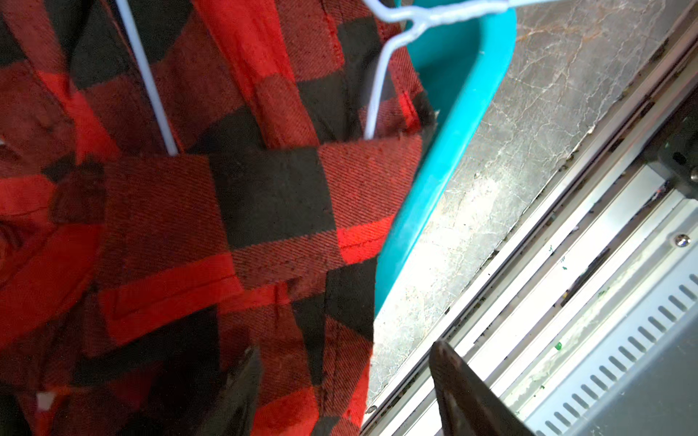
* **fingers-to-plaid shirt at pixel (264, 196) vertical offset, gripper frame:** 5.4cm up
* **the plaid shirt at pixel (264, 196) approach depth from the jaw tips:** 2.0cm
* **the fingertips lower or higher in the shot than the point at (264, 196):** lower
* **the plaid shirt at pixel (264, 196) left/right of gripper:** left
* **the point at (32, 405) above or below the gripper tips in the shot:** below
